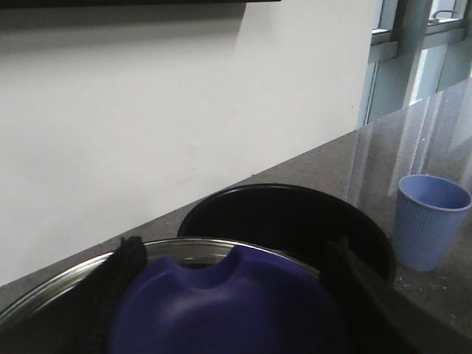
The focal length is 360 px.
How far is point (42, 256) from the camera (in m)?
0.44
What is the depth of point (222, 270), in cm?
10.3
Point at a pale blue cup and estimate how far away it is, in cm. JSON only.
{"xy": [418, 245], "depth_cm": 44.1}
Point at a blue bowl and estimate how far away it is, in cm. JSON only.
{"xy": [253, 302], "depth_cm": 9.7}
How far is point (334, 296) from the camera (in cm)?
10.1
